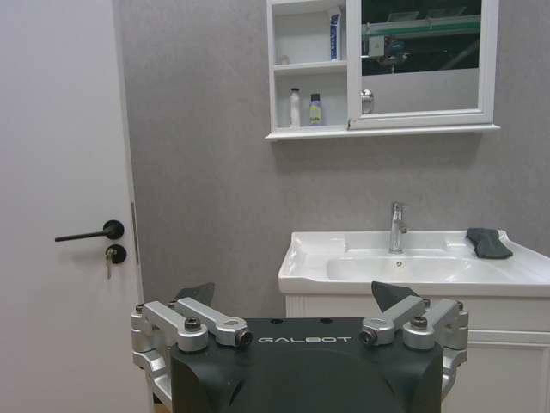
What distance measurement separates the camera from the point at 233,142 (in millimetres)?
1368

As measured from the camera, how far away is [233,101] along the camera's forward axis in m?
1.346

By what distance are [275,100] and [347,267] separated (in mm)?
665

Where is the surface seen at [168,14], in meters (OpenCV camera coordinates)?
(-0.431, -0.780, 1.334)

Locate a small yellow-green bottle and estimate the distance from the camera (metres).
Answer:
(315, 110), 1.238 metres

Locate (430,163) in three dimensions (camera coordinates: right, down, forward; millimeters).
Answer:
(587, -177, 1278)

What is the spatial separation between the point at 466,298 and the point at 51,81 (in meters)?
1.180

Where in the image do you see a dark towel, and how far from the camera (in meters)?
[487,243], 1.174 meters

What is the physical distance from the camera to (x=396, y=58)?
1.164 meters

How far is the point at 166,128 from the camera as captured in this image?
1396mm

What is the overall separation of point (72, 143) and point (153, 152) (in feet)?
1.910

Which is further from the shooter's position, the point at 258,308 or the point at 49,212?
the point at 258,308

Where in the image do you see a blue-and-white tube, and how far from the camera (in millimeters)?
[335, 33], 1229 millimeters

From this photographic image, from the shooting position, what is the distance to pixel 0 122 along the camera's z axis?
0.829 m

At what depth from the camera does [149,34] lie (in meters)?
1.355

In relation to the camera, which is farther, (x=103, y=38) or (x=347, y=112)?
(x=347, y=112)

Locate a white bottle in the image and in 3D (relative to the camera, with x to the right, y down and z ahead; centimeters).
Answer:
(295, 108), at (7.0, -37.8, 125.7)

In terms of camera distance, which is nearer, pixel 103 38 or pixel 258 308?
pixel 103 38

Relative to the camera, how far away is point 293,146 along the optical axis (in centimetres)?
132.4

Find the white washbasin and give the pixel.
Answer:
[308, 257]

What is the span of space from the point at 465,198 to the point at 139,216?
1.287 metres

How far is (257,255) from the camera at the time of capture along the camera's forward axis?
142.0cm
